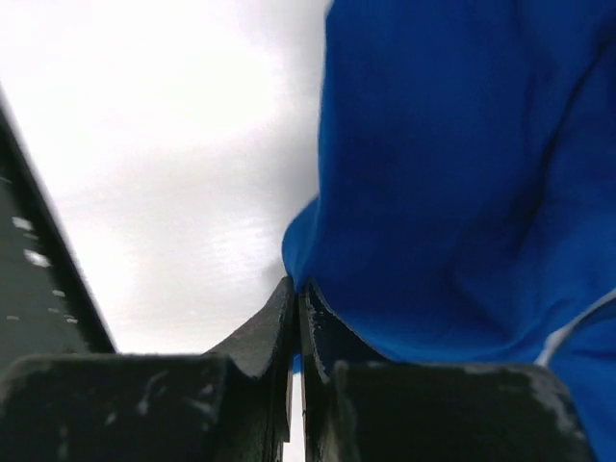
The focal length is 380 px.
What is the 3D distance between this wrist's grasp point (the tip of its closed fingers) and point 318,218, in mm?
30

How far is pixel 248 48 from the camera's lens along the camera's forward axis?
5.62 inches

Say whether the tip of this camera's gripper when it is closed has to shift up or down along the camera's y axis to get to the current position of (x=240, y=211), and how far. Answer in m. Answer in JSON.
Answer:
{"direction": "up", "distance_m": 0.030}

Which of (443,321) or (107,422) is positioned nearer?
(107,422)

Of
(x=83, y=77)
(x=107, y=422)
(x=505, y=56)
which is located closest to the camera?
(x=107, y=422)

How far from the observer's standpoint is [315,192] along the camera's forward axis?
16.2 centimetres

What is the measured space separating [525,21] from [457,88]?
2.9 cm

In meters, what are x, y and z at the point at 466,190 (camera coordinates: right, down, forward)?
(0.063, -0.018, 0.149)

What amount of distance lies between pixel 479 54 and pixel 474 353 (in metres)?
0.12

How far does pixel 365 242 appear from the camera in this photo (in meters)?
0.16

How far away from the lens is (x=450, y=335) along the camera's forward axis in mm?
165

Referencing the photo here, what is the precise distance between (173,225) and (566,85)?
0.17 metres

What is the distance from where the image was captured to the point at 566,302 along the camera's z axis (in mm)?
154

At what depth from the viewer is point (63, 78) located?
0.500ft

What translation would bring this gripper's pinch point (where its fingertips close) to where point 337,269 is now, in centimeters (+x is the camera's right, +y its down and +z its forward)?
(1.7, -0.5, 1.7)

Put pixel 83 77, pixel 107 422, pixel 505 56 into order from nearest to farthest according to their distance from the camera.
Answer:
pixel 107 422 → pixel 505 56 → pixel 83 77

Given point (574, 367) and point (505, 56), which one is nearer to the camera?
point (505, 56)

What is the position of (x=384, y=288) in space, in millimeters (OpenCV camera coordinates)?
(34, 24, 168)

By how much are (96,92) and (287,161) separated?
8.3 centimetres

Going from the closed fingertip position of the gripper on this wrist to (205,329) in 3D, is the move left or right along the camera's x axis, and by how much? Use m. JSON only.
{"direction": "left", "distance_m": 0.049}

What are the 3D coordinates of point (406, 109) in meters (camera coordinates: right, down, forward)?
(0.037, -0.047, 0.141)

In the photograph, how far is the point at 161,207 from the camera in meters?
0.17

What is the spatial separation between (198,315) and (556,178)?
17.0cm

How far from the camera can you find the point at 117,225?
17.6cm

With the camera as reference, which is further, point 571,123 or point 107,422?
point 571,123

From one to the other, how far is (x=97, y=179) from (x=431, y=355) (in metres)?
0.17

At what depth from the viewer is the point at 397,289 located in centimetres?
16.8
